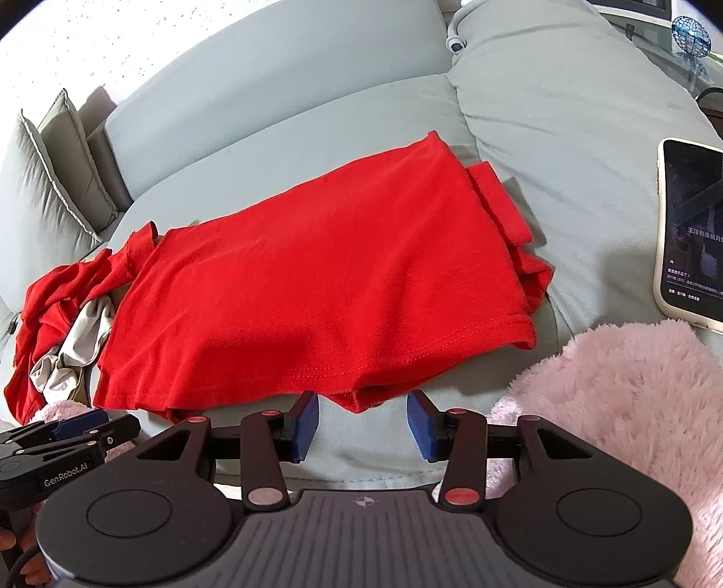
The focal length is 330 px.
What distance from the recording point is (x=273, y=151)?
1.564 feet

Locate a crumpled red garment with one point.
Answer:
[45, 294]

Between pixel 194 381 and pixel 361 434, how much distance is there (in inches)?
5.45

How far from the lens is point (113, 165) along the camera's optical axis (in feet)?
2.135

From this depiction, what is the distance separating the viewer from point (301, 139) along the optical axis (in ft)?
1.519

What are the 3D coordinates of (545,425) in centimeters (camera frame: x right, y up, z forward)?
(5.1, -3.0, 8.1)

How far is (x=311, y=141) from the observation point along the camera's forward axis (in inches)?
17.51

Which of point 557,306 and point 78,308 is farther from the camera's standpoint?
point 78,308

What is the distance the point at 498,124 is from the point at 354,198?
7.75 inches

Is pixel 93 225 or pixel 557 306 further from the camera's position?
pixel 93 225

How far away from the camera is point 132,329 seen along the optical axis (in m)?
0.304

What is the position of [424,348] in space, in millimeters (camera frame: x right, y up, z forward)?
(34, -16, 183)

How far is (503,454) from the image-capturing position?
0.084 meters

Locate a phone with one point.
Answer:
[692, 235]

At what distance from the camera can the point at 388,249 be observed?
223mm

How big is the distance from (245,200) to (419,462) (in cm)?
39.2

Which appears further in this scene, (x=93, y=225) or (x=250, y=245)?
(x=93, y=225)

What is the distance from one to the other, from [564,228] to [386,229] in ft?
0.454

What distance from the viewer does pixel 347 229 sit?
257 mm
